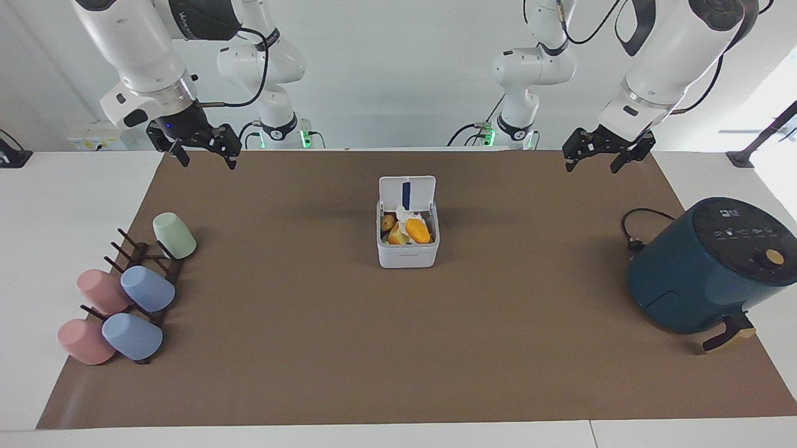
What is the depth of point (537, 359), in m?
0.867
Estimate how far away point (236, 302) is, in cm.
93.0
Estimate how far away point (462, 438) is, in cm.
77.2
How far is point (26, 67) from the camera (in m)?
1.630
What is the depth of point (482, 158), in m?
1.242
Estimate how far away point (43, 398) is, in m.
0.799
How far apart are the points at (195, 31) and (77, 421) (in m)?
0.796
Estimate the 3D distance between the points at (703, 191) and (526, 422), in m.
0.936
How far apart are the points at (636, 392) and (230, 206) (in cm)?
112.0
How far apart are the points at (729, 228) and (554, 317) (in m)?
0.394
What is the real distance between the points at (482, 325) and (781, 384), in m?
0.666
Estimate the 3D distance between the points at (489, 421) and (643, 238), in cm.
67.8
